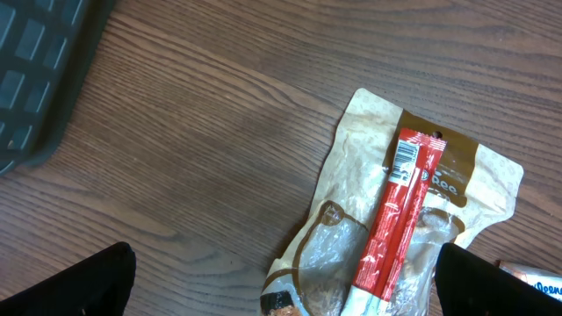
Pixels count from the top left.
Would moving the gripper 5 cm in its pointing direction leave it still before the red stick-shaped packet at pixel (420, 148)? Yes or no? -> yes
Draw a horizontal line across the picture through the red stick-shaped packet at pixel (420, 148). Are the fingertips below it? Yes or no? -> Yes.
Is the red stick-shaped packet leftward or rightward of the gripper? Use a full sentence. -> The red stick-shaped packet lies to the gripper's right.
